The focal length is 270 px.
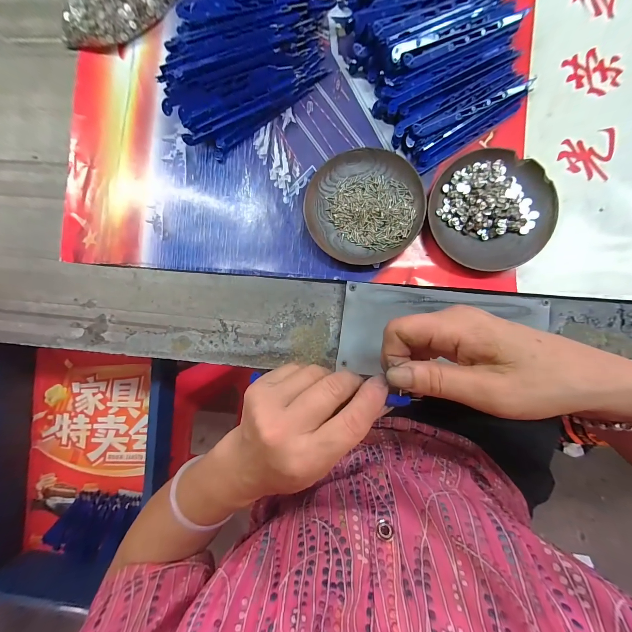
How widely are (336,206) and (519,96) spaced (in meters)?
0.21

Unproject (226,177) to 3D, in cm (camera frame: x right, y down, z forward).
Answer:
(-10.0, -15.4, 30.3)

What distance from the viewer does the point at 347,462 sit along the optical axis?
0.33 meters

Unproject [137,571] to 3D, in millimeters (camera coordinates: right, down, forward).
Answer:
(-153, 219, 233)

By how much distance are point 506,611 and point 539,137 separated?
39.5 centimetres

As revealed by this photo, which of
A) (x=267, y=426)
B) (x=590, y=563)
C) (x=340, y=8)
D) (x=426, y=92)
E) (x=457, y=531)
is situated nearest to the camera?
(x=267, y=426)

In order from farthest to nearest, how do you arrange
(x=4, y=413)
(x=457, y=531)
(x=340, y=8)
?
(x=4, y=413) → (x=340, y=8) → (x=457, y=531)

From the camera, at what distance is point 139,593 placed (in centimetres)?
21.5

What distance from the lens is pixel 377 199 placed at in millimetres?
278

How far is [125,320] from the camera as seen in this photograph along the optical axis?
1.017ft

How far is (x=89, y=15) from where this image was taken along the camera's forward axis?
0.970ft

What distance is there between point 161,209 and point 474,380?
343 millimetres

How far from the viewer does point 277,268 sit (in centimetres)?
29.3

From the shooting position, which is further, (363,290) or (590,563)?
(590,563)

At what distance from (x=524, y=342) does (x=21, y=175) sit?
53.4 centimetres

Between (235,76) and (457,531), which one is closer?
(457,531)

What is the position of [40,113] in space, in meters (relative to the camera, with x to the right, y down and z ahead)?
(-0.328, -0.242, 0.324)

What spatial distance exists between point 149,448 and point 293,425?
368mm

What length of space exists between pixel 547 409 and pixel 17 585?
2.706 ft

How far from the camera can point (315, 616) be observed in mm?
178

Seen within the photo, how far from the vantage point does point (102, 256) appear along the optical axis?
1.024 ft

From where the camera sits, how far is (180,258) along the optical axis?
303mm

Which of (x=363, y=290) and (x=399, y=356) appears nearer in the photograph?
(x=399, y=356)
